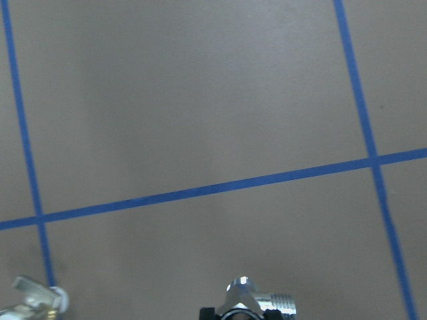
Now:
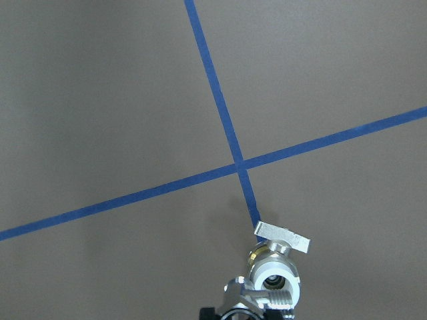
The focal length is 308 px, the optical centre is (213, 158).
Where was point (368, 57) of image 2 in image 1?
[252, 118]
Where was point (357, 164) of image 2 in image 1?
[237, 215]
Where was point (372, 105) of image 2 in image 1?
[253, 161]
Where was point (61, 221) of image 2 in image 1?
out of view
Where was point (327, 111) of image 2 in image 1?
[214, 165]
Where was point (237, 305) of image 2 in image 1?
moved
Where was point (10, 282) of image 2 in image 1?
out of view
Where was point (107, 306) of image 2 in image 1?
out of view
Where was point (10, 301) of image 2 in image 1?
out of view
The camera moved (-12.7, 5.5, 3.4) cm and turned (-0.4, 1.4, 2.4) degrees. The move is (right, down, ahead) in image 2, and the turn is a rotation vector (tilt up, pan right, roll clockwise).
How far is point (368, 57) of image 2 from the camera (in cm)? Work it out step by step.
Match in image 1: (252, 118)
Lens distortion: small
Corrected for the turn = (252, 118) rotated by (0.4, -1.4, -2.4) degrees = (243, 114)
Parallax in x = 243 − 368 = -125 px
Pixels from centre = 243 − 213 = 30 px
Depth = (focal length × move right − pixels from centre × move ahead) / parallax = (308 × (-12.7) − 30 × 3.4) / (-125) = (-3911.6 − 102) / (-125) = -4013.6 / (-125) = 32.1 cm
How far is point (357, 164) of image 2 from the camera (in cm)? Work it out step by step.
Match in image 1: (237, 215)
Lens distortion: small
Corrected for the turn = (237, 215) rotated by (0.4, -1.4, -2.4) degrees = (232, 212)
Parallax in x = 232 − 357 = -125 px
Pixels from centre = 232 − 213 = 19 px
Depth = (focal length × move right − pixels from centre × move ahead) / parallax = (308 × (-12.7) − 19 × 3.4) / (-125) = (-3911.6 − 64.6) / (-125) = -3976.2 / (-125) = 31.8 cm
